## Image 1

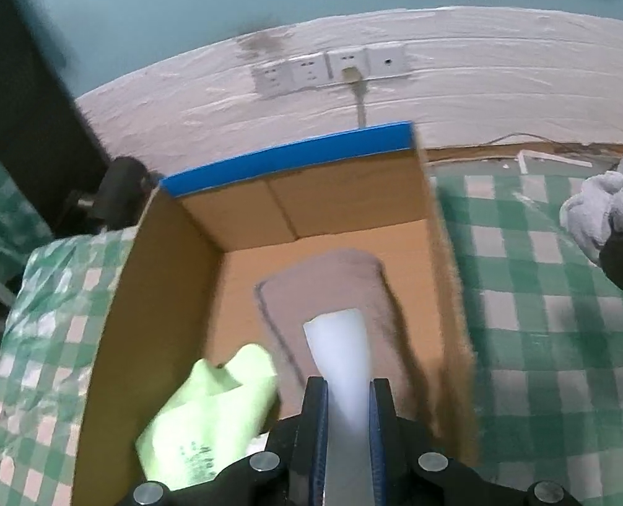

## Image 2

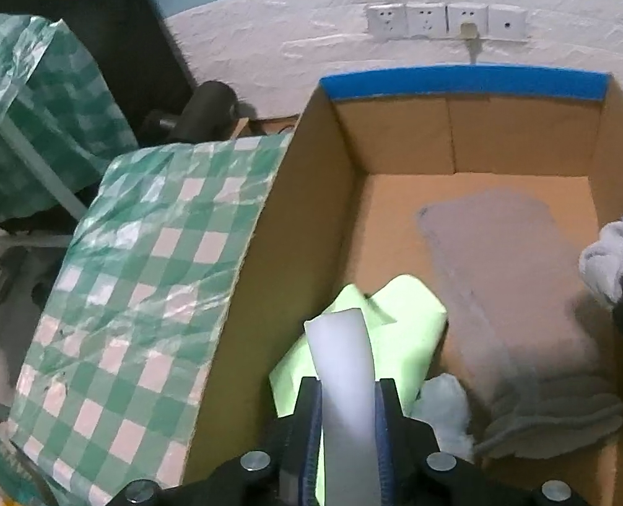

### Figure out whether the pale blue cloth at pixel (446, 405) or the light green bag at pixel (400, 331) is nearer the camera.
pale blue cloth

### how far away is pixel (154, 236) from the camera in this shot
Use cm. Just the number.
39.5

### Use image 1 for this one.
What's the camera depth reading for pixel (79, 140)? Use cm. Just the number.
84.8

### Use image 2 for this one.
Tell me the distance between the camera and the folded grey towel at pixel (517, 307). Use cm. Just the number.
20.3

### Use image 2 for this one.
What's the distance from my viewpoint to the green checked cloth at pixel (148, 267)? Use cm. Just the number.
37.4

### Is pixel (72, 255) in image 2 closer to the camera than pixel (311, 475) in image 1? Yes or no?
No.

